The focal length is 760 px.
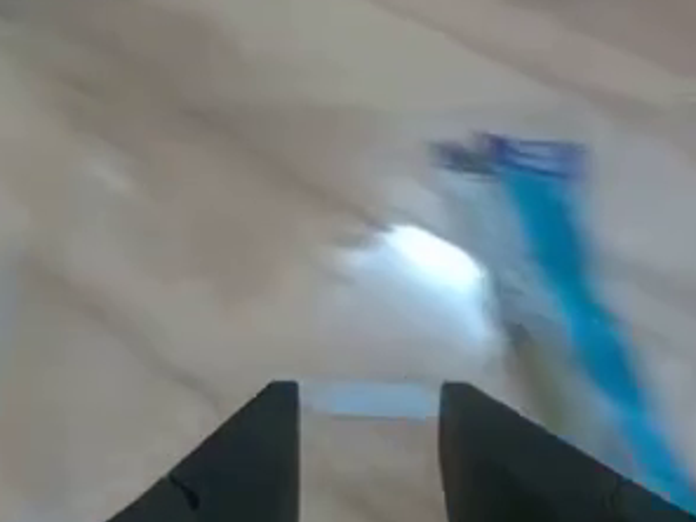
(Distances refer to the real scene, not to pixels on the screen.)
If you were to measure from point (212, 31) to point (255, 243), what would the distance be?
0.255ft

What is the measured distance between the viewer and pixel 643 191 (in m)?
0.21

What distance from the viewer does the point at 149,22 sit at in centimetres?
26.6

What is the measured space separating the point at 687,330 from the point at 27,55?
238 mm

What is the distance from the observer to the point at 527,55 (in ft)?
0.76

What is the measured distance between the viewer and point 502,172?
22.4 cm

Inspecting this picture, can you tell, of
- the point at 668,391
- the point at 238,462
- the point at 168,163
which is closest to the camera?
the point at 238,462

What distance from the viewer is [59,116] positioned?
265 mm

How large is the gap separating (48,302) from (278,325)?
0.265 ft

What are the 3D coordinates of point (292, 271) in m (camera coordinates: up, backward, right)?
(-0.003, -0.231, -0.017)

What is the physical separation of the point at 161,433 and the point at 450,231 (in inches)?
4.13

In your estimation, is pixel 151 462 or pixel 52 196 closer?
pixel 151 462

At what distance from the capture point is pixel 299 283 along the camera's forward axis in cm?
22.9

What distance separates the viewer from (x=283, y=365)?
0.22m

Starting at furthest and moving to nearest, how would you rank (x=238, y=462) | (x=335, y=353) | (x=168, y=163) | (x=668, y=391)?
(x=168, y=163) > (x=335, y=353) > (x=668, y=391) > (x=238, y=462)

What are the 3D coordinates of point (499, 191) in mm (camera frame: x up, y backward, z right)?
(20, -223, 43)

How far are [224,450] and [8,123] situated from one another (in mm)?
230

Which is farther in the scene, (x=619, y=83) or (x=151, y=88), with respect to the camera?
(x=151, y=88)

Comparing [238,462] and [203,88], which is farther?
[203,88]

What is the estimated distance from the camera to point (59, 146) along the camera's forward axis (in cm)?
26.1

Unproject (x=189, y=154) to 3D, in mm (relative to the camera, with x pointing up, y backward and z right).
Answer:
(35, -249, -53)

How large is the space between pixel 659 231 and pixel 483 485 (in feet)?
0.48

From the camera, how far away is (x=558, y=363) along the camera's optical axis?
20.6 centimetres
